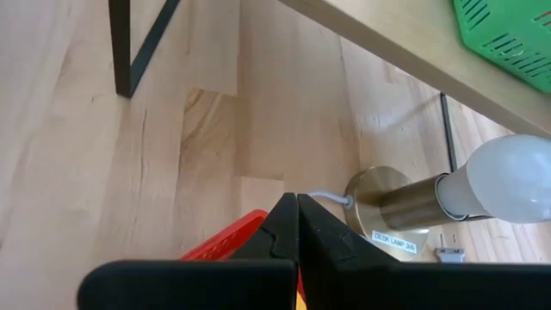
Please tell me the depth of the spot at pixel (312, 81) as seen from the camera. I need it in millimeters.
Looking through the camera, the spot at pixel (312, 81) is about 322 mm away.
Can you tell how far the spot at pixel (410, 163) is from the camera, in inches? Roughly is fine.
The estimated depth of the spot at pixel (410, 163) from the camera is 13 in.
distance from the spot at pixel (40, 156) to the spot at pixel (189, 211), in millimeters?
Between the spot at pixel (40, 156) and the spot at pixel (189, 211), the distance is 105 mm.
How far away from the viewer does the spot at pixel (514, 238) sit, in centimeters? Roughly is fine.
The estimated depth of the spot at pixel (514, 238) from the camera is 37 cm.
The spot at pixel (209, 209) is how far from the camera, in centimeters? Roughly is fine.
The spot at pixel (209, 209) is at a depth of 22 cm.
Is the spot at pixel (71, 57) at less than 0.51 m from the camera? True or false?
True.
